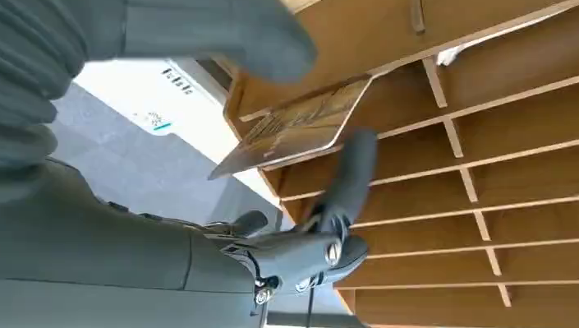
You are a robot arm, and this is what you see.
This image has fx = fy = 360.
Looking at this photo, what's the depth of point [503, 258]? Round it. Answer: 19 centimetres.
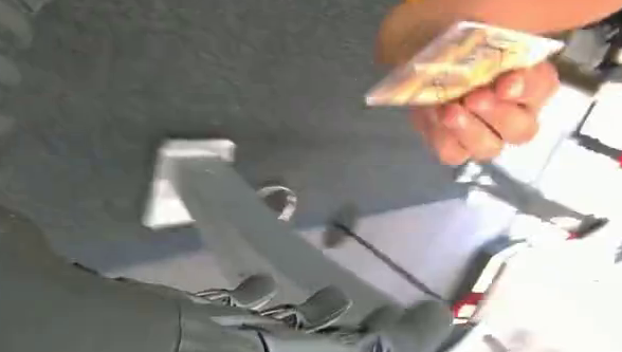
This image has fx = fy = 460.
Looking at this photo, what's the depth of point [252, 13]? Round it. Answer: 146 centimetres.
